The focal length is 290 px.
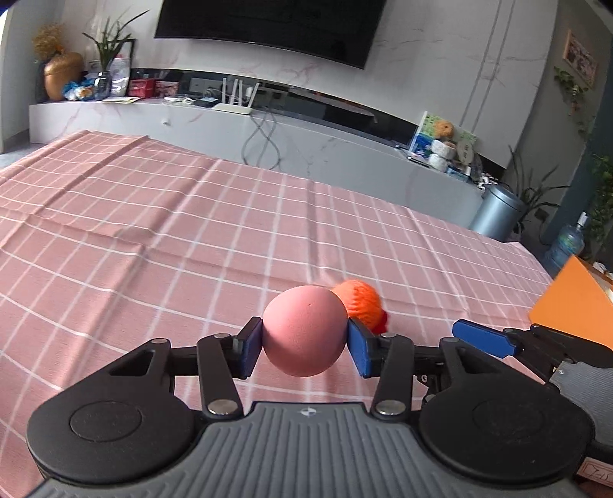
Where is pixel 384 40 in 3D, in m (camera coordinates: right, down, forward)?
(0.420, -1.187, 1.197)

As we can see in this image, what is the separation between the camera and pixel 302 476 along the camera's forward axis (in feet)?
0.140

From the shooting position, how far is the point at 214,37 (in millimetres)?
1126

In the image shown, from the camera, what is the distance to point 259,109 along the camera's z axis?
1394 millimetres

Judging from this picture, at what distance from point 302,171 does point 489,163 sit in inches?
49.94

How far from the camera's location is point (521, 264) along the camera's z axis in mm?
474

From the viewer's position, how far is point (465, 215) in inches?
60.69

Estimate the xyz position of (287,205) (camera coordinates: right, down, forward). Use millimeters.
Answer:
(-28, -69, 382)

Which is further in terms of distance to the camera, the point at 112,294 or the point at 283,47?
the point at 283,47

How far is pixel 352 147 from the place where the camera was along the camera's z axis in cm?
135.2

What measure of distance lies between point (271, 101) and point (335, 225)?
4.472 feet

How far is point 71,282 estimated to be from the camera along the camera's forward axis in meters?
0.180

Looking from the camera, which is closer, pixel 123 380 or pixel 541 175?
pixel 123 380

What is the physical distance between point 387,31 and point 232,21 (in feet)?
2.746

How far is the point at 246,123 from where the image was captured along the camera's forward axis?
4.219 feet

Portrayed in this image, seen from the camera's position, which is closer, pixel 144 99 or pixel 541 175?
pixel 144 99

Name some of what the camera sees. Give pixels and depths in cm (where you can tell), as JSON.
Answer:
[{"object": "pink ball", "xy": [305, 331], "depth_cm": 12.4}, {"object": "orange knitted toy", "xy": [360, 305], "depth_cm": 19.9}, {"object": "orange box", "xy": [575, 307]}]

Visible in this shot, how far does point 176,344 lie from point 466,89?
6.138 ft
